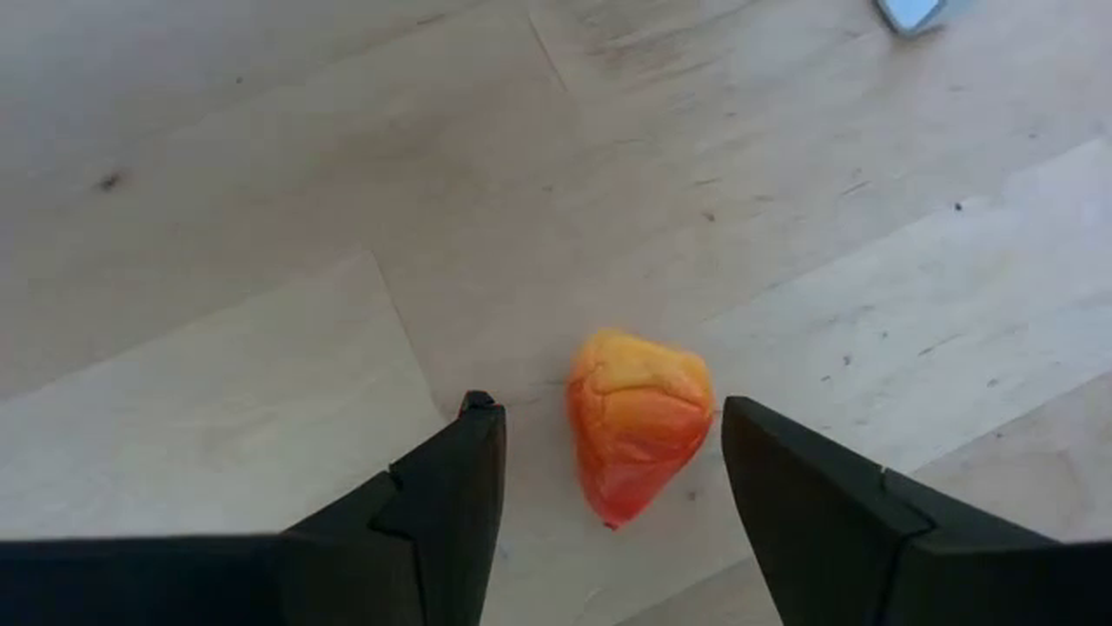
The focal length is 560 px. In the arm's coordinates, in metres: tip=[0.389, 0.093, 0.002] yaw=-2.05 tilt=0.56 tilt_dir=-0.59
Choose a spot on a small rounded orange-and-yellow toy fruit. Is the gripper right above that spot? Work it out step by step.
Small rounded orange-and-yellow toy fruit: at (638, 383)
Where the gripper would land: (612, 416)
Offset right in the picture: about 0.003 m
Offset up in the picture: about 0.006 m
Picture right, in the arm's axes = (cos(yaw), sin(yaw)) = (cos(-2.05), sin(-2.05)) = (-0.461, -0.887)
Picture up, in the arm's axes = (-sin(yaw), cos(yaw)) = (0.887, -0.461)
Move = offset right * picture right + offset up * picture up = 0.003 * (-0.461, -0.887) + 0.006 * (0.887, -0.461) = (0.004, -0.005) m
Goal = tip + move = (0.389, 0.093) + (0.004, -0.005) = (0.393, 0.088) m
Distance to move = sqrt(0.004^2 + (-0.005)^2) = 0.006 m
Lined up (within 0.02 m)? 0.006 < 0.02, so yes
